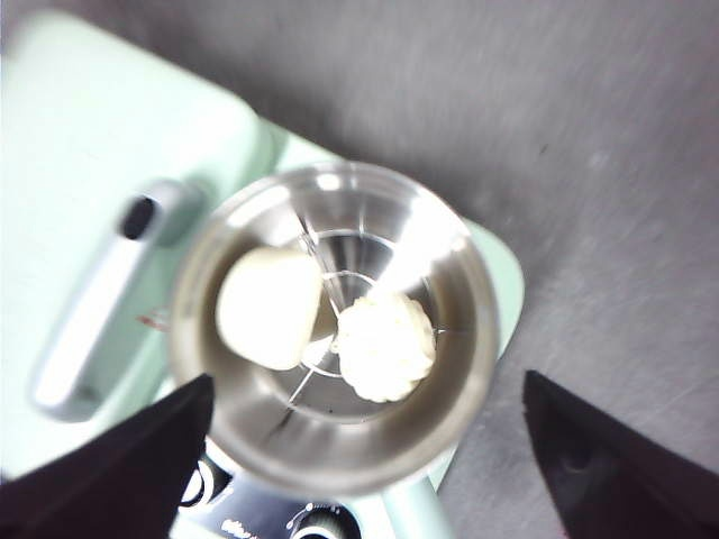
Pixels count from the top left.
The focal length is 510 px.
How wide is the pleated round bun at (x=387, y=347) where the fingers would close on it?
4.9 cm
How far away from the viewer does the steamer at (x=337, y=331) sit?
28.0 cm
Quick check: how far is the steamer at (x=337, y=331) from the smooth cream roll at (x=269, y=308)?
4.4 cm
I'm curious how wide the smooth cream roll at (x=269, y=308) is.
5.1 cm
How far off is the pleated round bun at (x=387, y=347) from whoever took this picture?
25.0 cm
